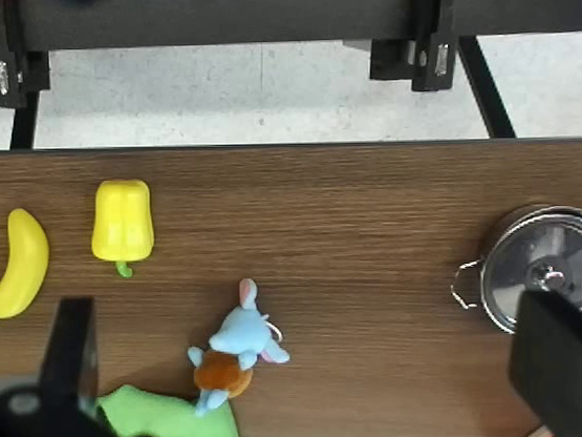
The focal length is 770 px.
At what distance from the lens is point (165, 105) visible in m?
1.200

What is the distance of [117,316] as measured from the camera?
23.67 inches

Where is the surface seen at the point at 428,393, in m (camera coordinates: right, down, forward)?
(0.113, 0.147, 0.665)

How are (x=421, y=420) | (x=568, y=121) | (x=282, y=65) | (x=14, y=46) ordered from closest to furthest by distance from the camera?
(x=14, y=46)
(x=421, y=420)
(x=282, y=65)
(x=568, y=121)

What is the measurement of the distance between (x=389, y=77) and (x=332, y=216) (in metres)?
0.112

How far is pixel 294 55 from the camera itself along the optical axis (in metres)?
1.203

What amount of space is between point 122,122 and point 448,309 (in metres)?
0.720

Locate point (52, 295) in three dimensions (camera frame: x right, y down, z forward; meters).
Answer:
(-0.188, 0.061, 0.589)

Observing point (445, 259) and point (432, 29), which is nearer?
point (432, 29)

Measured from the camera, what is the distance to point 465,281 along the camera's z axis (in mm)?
630

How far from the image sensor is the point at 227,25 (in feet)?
1.612

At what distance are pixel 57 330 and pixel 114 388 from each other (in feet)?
1.680

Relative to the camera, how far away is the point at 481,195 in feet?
1.989

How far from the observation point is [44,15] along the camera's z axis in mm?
472

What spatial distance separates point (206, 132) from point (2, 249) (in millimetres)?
682

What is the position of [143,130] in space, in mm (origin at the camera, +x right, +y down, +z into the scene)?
(-236, -140, 1207)

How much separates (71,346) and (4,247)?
1.541ft

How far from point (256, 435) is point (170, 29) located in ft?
1.159

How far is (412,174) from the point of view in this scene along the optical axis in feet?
1.945

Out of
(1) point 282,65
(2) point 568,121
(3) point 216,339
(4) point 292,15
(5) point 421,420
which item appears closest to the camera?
(4) point 292,15

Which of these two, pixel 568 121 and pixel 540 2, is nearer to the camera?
pixel 540 2

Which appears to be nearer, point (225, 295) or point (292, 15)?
point (292, 15)

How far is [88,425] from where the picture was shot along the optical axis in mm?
107
